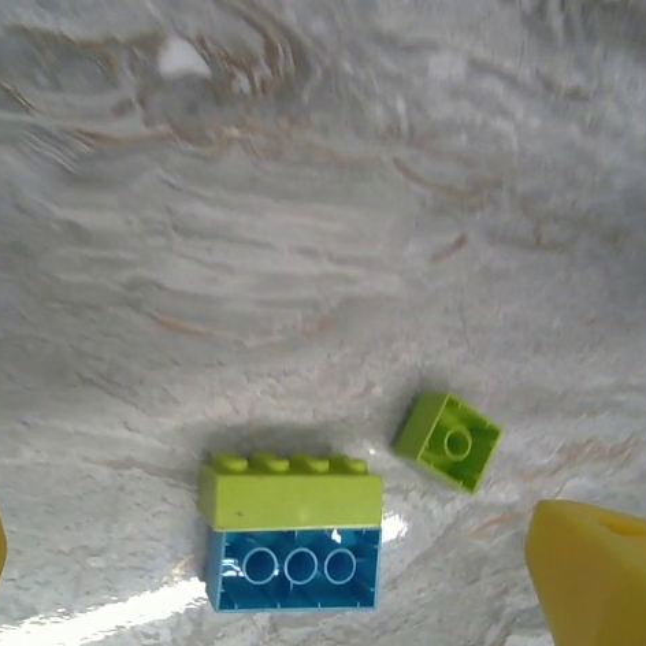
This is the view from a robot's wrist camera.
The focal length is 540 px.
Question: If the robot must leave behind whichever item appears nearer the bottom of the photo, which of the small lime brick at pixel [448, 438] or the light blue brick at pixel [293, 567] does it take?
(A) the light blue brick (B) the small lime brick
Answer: B

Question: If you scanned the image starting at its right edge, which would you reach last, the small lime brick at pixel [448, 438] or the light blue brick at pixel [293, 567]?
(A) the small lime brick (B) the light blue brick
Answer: B

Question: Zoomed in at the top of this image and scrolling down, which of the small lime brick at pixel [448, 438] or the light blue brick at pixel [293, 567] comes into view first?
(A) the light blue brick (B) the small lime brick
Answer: B

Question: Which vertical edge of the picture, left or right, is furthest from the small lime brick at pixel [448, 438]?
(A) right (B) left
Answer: B

